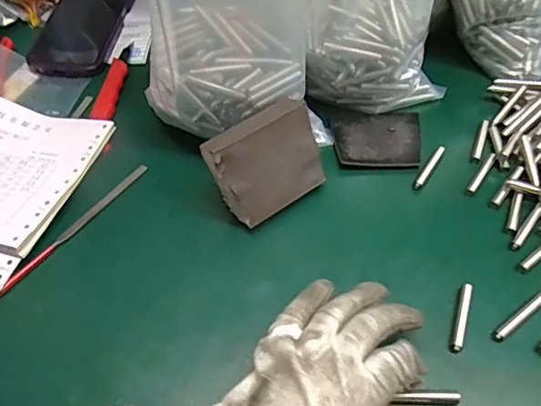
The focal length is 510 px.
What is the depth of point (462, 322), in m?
0.334
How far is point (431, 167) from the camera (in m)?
0.416
